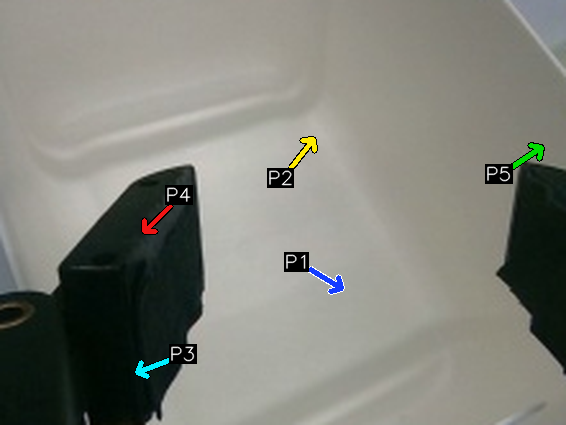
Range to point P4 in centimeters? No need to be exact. 8
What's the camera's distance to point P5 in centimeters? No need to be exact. 21
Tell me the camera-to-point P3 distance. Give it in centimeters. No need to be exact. 8
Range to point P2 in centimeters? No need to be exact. 34
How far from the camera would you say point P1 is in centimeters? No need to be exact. 30
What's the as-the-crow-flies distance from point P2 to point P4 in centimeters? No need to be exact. 26
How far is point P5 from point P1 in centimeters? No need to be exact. 13
